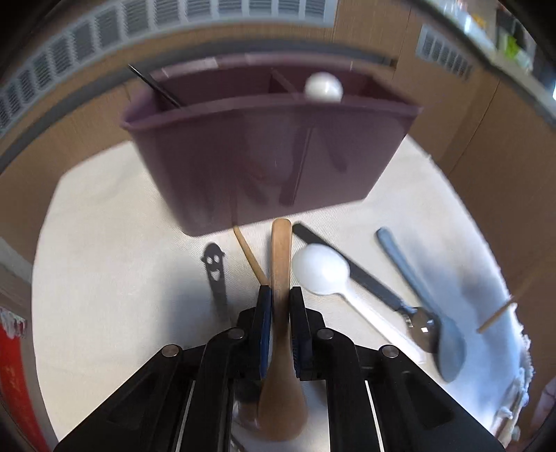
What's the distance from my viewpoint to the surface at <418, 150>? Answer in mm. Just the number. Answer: 249
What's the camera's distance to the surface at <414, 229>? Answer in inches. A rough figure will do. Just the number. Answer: 7
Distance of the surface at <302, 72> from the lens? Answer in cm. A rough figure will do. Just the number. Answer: 13
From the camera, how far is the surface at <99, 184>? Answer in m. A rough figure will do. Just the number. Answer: 0.19
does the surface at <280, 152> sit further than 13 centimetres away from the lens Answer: No
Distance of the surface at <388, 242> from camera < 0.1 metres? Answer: No
